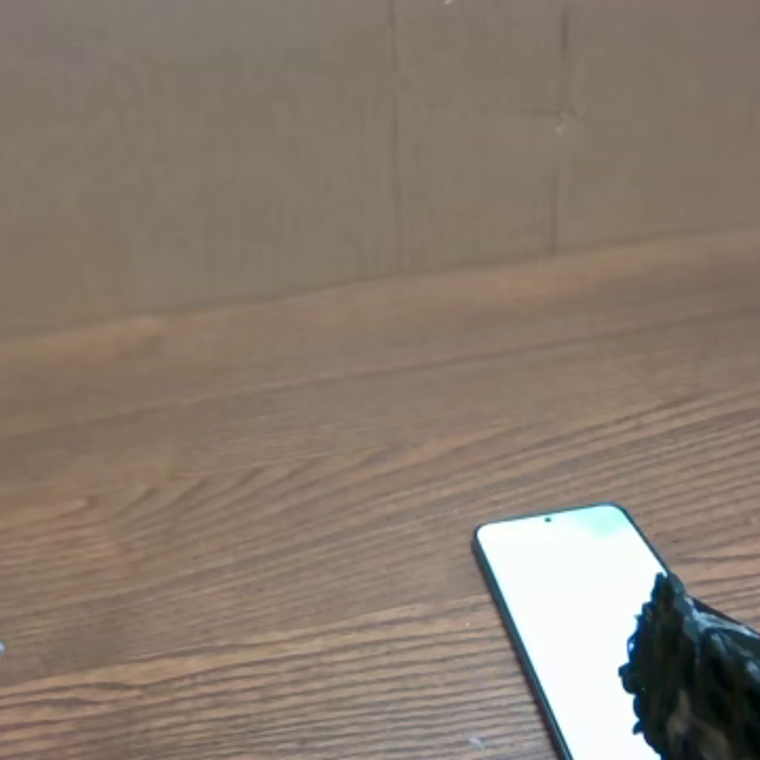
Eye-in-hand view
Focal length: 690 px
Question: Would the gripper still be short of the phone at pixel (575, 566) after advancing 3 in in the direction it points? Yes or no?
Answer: Yes.

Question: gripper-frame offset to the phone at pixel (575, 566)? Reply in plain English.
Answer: In the end effector's own frame, reaching the phone at pixel (575, 566) takes a move of 11.4 cm right, 13.6 cm down and 16.7 cm forward.

